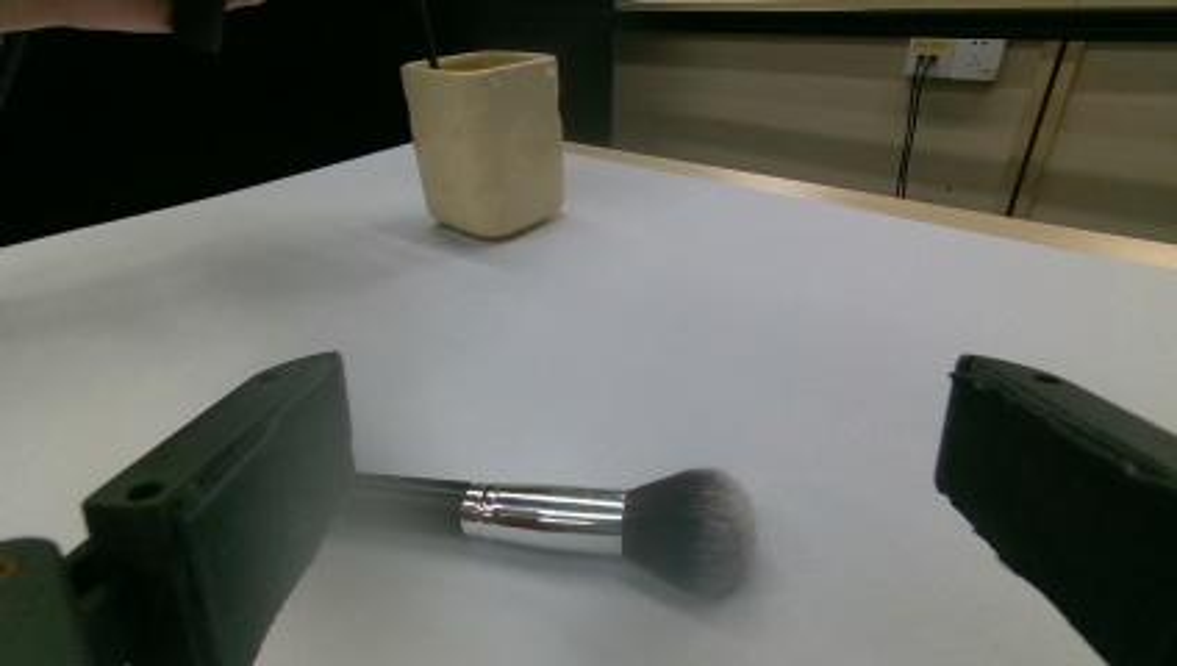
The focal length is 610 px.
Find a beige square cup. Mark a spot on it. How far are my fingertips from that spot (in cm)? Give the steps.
Where the fingertips would meet: at (635, 367), depth: about 11.2 cm
Beige square cup: at (484, 112), depth: about 36.2 cm
Ahead = object depth - fingertip depth = 36.2 - 11.2 = 25.0 cm
Right of the fingertips: about -7.1 cm
Down from the fingertips: about -13.9 cm
Distance = sqrt(ahead^2 + right^2 + down^2) = sqrt(25.0^2 + (-7.1)^2 + (-13.9)^2) = 29.5 cm
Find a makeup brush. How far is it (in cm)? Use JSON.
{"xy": [675, 523], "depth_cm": 16.8}
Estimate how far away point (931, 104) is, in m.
1.273
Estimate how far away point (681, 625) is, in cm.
16.7
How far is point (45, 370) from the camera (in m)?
0.298
